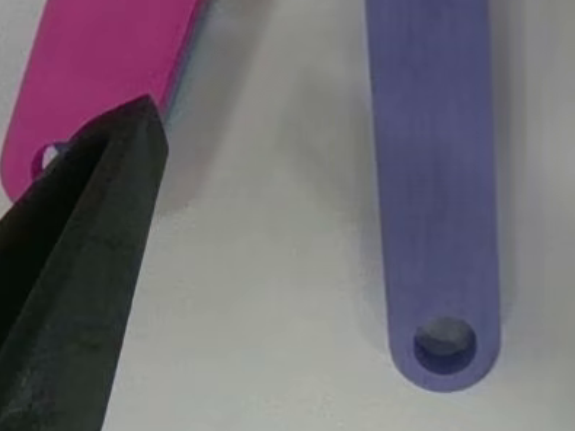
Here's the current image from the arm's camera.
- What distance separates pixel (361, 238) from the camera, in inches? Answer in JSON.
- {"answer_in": 6.0}
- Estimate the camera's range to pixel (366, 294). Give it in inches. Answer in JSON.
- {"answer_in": 6.1}
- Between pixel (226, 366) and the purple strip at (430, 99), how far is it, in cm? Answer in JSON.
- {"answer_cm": 5.7}
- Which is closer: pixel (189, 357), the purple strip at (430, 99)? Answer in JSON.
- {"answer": "purple strip at (430, 99)"}
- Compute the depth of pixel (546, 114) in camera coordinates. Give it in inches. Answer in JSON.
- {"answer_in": 5.6}
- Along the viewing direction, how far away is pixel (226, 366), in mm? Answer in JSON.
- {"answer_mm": 162}
